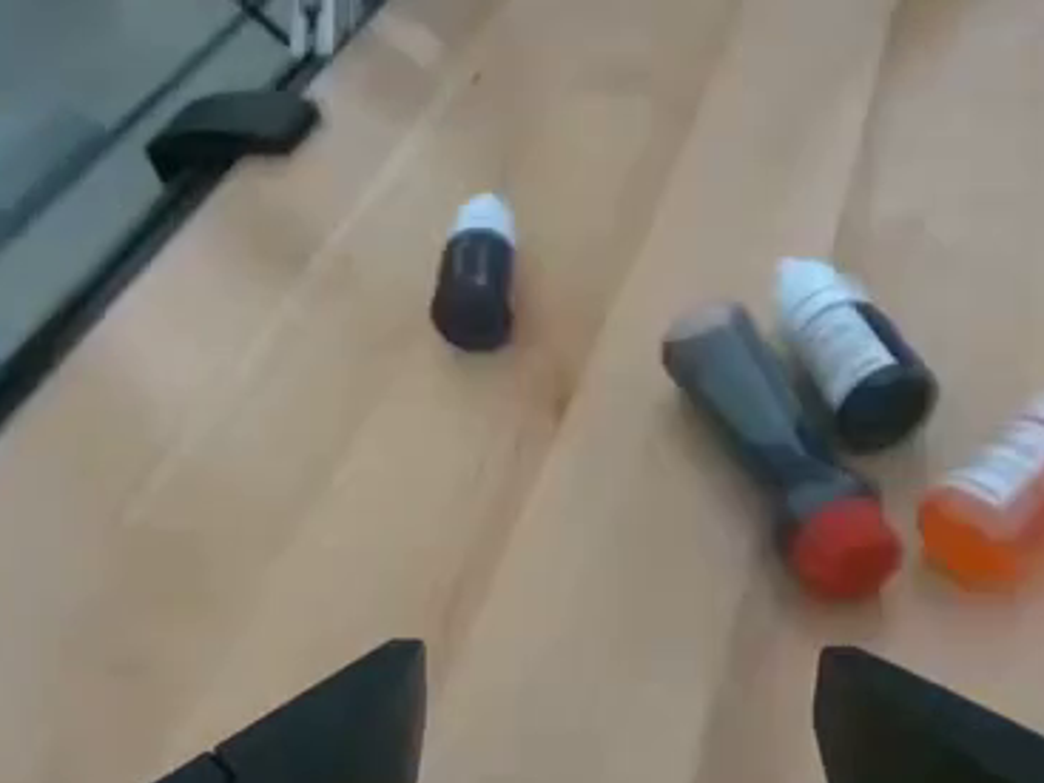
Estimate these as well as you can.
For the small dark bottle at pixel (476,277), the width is 1.7 centimetres.
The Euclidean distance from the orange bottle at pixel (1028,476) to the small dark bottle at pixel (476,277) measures 12.7 centimetres.
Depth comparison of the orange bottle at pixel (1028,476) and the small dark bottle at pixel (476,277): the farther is the small dark bottle.
